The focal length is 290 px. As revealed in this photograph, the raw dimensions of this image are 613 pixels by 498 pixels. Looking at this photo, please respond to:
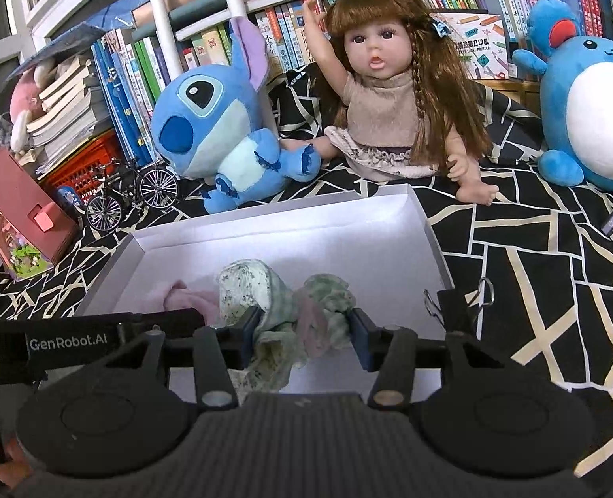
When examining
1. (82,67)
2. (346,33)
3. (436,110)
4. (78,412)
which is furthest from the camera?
(82,67)

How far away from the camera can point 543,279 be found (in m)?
0.160

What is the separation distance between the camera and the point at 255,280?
0.434ft

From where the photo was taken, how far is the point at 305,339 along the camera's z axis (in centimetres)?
12.9

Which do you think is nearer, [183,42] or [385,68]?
[385,68]

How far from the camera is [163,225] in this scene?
0.277 meters

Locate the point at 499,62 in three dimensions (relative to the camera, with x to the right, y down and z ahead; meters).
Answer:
(0.261, -0.249, 0.272)

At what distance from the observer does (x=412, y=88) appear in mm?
243

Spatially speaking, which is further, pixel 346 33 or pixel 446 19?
pixel 446 19

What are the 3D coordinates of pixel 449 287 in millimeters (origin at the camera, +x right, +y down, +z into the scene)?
(79, 22, 149)

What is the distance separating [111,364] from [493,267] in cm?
22.5

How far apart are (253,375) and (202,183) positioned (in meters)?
0.370

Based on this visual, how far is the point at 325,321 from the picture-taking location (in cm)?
13.1

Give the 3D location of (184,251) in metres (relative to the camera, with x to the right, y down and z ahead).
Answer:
(-0.122, 0.003, 0.280)

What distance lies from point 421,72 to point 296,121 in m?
0.181

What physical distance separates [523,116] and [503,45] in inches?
4.13

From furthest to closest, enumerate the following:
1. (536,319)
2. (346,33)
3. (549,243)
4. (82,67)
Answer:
1. (82,67)
2. (346,33)
3. (549,243)
4. (536,319)

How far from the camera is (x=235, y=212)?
10.26 inches

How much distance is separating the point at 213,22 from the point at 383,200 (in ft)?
1.056

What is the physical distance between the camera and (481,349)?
7.2 cm

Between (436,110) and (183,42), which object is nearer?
(436,110)

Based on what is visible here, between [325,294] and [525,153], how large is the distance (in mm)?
307

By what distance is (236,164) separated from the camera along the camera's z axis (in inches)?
11.85
